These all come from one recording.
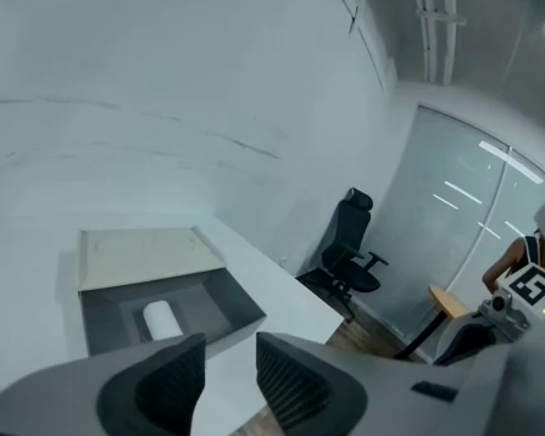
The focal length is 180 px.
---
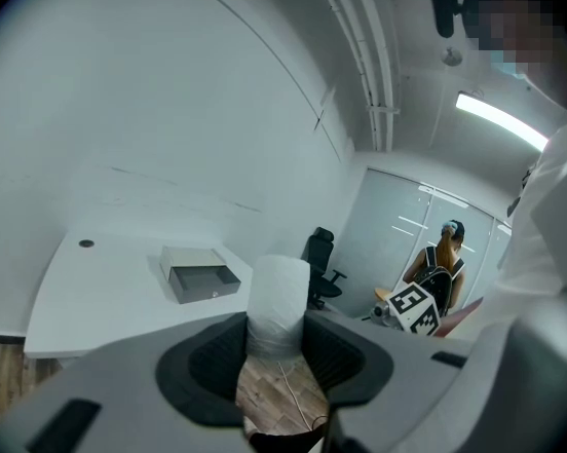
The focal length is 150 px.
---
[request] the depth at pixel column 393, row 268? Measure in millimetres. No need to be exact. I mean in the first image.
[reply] 1899mm.
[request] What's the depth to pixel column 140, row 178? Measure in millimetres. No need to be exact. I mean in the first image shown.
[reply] 434mm.
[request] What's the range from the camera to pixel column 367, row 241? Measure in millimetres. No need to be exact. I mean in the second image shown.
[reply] 2199mm.
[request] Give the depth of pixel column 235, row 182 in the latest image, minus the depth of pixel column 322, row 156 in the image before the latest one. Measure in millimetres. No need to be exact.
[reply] -228mm.
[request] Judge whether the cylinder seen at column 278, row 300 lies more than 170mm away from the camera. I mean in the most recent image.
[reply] No.
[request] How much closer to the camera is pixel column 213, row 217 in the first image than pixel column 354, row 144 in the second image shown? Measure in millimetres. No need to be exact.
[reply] 1651mm.
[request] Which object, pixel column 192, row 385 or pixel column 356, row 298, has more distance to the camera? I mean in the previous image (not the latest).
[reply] Pixel column 356, row 298.
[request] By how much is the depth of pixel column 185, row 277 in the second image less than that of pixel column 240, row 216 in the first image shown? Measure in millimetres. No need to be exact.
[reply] 368mm.
